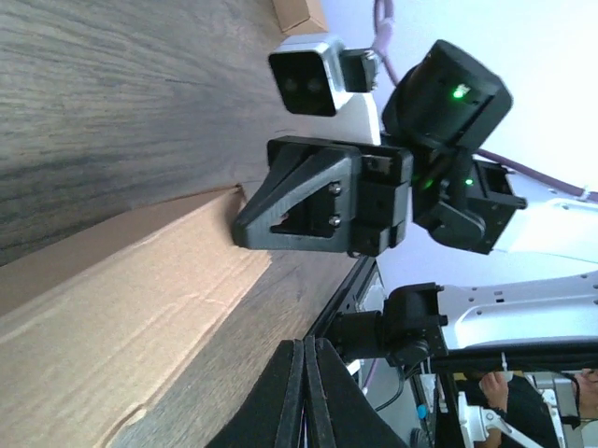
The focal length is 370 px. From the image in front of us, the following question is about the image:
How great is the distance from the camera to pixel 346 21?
69.3 cm

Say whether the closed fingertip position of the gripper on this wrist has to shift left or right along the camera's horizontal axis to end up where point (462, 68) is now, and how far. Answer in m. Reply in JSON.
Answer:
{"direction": "right", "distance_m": 0.105}

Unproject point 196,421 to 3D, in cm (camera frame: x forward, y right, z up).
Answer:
(26.7, -7.8, -14.3)

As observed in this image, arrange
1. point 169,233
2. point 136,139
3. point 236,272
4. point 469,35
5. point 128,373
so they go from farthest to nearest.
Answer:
1. point 469,35
2. point 136,139
3. point 236,272
4. point 169,233
5. point 128,373

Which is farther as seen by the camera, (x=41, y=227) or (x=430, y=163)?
(x=430, y=163)

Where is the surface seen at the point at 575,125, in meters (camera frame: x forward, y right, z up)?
(0.615, 0.463, 0.173)

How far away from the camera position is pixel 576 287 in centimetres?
38.0

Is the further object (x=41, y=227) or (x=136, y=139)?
(x=136, y=139)

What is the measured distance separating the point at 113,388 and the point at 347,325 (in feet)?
1.32

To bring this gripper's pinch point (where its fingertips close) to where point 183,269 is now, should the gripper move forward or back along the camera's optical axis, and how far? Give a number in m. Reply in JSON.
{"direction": "forward", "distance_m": 0.062}

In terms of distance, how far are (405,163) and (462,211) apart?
9.5cm

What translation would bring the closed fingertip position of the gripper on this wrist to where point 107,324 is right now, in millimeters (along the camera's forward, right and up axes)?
(23, -64, 3)

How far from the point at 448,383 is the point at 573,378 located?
2.135ft

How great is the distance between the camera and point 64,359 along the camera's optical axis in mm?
103

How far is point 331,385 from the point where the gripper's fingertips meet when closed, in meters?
0.03

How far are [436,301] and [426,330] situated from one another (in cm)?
4.0

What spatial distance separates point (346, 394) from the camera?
0.06 metres

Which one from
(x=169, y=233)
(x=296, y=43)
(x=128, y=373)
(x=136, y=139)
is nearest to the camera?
(x=128, y=373)

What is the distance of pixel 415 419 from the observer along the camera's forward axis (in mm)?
816

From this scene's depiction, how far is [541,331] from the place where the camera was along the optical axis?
394 mm

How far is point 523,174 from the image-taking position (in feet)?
1.05

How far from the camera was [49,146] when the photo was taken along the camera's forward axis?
0.21 m

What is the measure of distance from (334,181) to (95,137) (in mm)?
162

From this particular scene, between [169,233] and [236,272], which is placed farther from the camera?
[236,272]

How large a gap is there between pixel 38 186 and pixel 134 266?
0.380 feet

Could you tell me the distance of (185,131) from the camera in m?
0.33

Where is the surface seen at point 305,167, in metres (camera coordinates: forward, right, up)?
(0.215, 0.001, 0.035)
